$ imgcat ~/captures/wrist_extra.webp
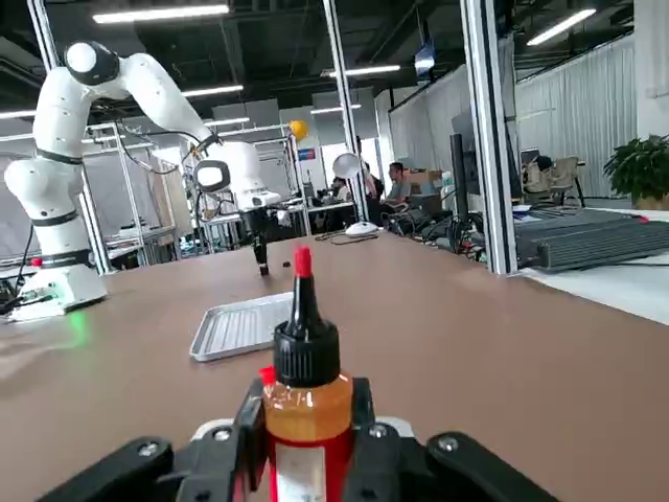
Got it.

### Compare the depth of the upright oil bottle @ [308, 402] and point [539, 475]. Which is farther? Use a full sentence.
Between point [539, 475] and the upright oil bottle @ [308, 402], the one that lies farther from the camera is point [539, 475].

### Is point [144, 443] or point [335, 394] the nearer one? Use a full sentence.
Between point [144, 443] and point [335, 394], the one more in the foreground is point [144, 443].

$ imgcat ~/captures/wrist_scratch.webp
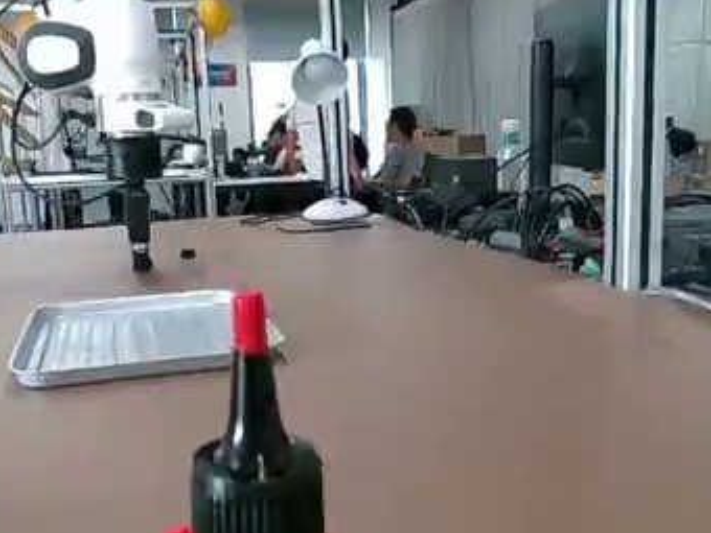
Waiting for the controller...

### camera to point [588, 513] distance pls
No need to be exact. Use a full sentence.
Point [588, 513] is at a depth of 34 centimeters.

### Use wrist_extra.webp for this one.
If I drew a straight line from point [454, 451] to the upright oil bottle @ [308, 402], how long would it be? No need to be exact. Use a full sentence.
The distance from point [454, 451] to the upright oil bottle @ [308, 402] is 5 centimeters.

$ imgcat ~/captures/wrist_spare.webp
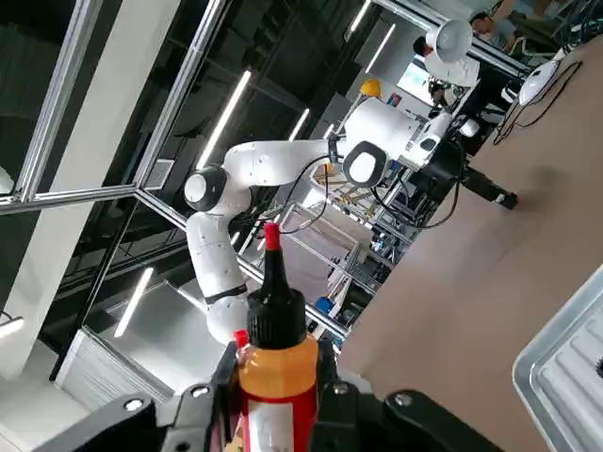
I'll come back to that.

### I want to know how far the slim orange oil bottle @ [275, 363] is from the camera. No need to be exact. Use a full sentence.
From the viewpoint of this photo, the slim orange oil bottle @ [275, 363] is 12 centimeters away.

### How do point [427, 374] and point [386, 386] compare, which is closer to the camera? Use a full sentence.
Of point [427, 374] and point [386, 386], the camera is closer to point [427, 374].

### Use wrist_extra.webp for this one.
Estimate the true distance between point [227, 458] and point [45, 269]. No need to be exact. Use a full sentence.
Point [227, 458] and point [45, 269] are 121 centimeters apart.

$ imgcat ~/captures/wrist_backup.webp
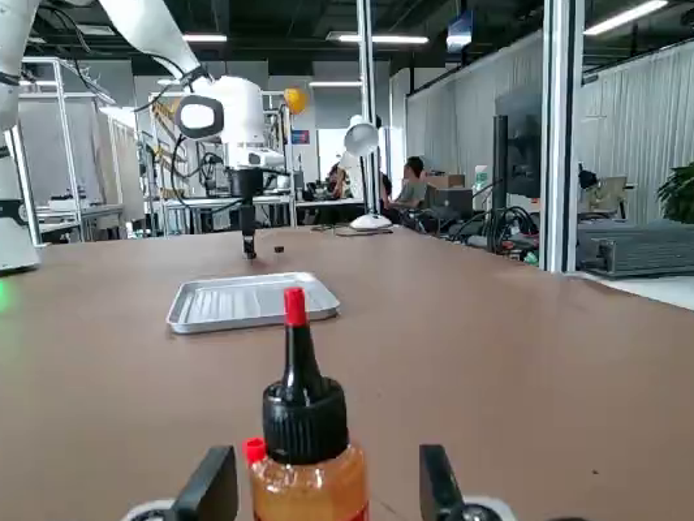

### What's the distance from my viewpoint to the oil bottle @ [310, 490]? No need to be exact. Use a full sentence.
Along the camera's viewing axis, the oil bottle @ [310, 490] is 12 centimeters out.

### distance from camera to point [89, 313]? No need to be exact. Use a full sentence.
Point [89, 313] is at a depth of 67 centimeters.

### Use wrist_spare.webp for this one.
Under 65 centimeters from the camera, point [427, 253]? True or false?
false

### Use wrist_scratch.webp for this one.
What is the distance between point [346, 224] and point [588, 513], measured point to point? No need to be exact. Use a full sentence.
From point [346, 224] to point [588, 513] it is 123 centimeters.

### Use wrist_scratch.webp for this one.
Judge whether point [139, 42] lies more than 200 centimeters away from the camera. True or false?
false

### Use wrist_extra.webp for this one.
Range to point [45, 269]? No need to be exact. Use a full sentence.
The distance from the camera to point [45, 269] is 105 centimeters.

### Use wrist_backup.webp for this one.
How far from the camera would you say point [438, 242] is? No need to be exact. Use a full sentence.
From the lens, point [438, 242] is about 124 centimeters away.

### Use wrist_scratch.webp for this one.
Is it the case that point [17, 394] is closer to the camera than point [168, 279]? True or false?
true

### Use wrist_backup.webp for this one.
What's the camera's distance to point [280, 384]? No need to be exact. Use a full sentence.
The range from the camera to point [280, 384] is 13 centimeters.

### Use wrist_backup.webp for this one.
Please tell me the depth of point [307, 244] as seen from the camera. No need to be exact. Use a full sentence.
The camera sees point [307, 244] at a depth of 132 centimeters.

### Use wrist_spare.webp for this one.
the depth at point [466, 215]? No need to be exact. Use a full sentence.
The distance between the camera and point [466, 215] comes out to 94 centimeters.

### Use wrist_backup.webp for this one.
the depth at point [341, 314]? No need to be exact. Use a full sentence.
As far as I can tell, point [341, 314] is 60 centimeters from the camera.

